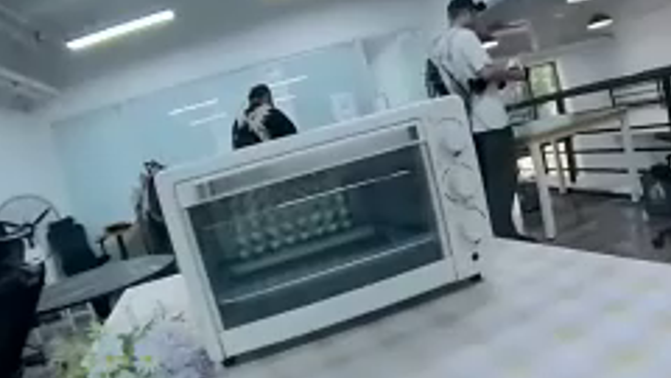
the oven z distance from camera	58.6 cm
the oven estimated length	43.8 cm
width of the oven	26.4 cm
